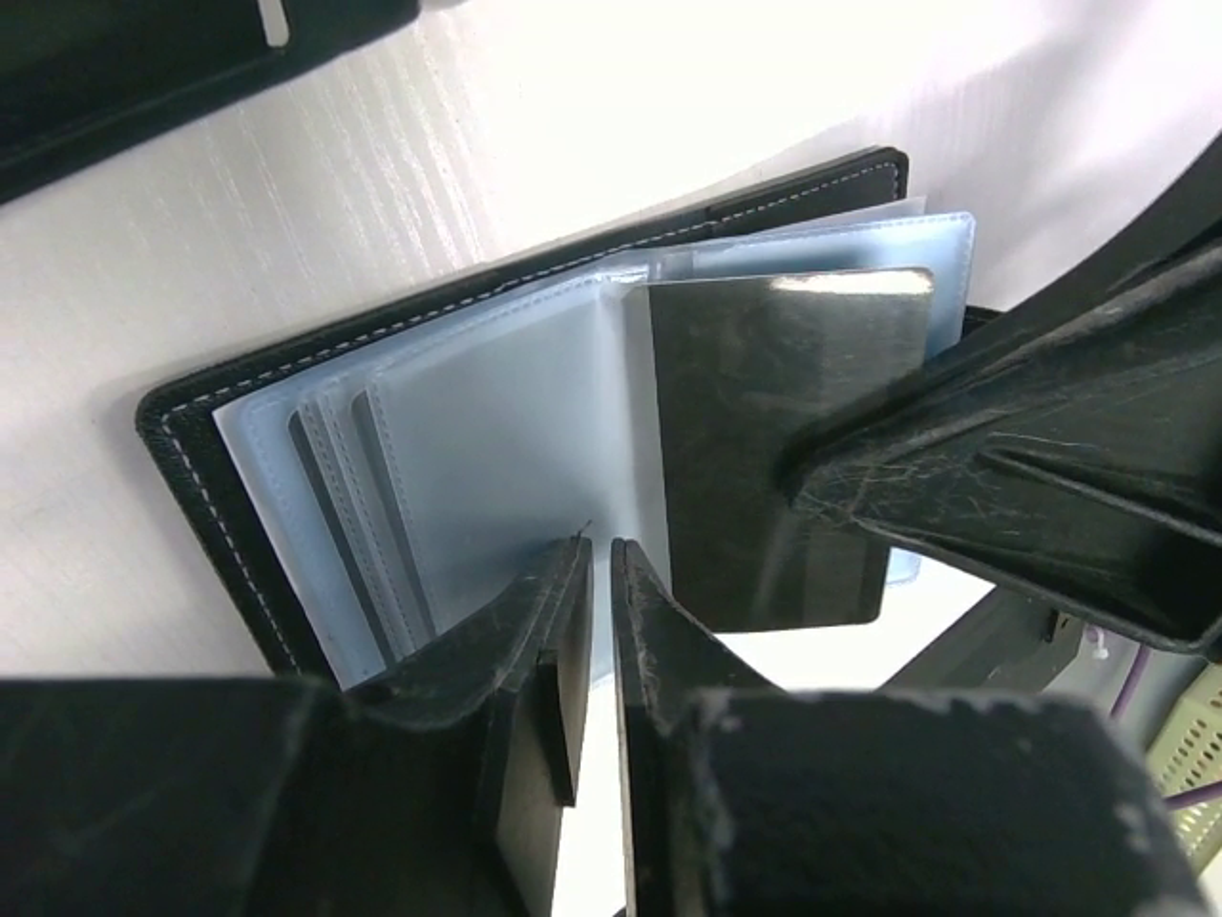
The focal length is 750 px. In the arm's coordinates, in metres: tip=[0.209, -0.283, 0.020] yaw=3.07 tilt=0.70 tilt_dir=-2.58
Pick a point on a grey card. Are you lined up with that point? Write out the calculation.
Grey card: at (760, 354)
Spot straight below the gripper: (563, 517)
Error right in the image ~ 0.030 m
Error up in the image ~ 0.037 m
Image right, in the arm's axes = (cos(yaw), sin(yaw)) = (cos(3.07), sin(3.07)) = (-0.997, 0.072)
Image up, in the arm's axes = (-sin(yaw), cos(yaw)) = (-0.072, -0.997)
Move = error right * image right + error up * image up = 0.030 * (-0.997, 0.072) + 0.037 * (-0.072, -0.997) = (-0.033, -0.035) m
Goal = tip + move = (0.209, -0.283) + (-0.033, -0.035) = (0.176, -0.318) m
Distance to move = sqrt((-0.033)**2 + (-0.035)**2) = 0.048 m
Lined up (within 0.02 m)? 0.048 >= 0.02, so no
